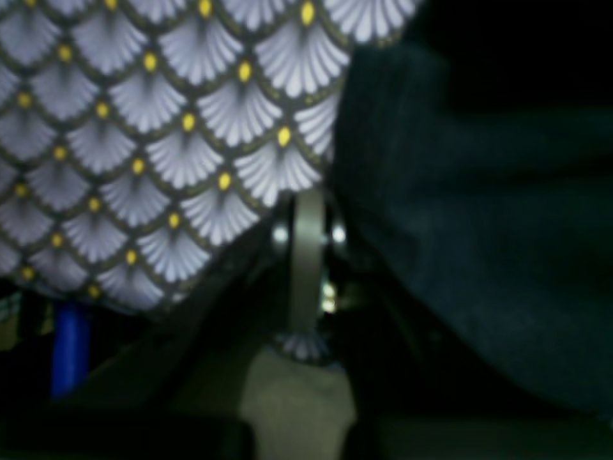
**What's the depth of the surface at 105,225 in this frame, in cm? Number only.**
15.1

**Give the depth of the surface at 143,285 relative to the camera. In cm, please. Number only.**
15.1

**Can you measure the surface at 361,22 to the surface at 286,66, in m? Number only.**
0.028

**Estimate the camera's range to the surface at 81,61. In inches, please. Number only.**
5.3

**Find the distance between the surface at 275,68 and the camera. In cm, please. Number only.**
12.1

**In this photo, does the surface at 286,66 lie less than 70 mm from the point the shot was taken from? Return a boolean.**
false

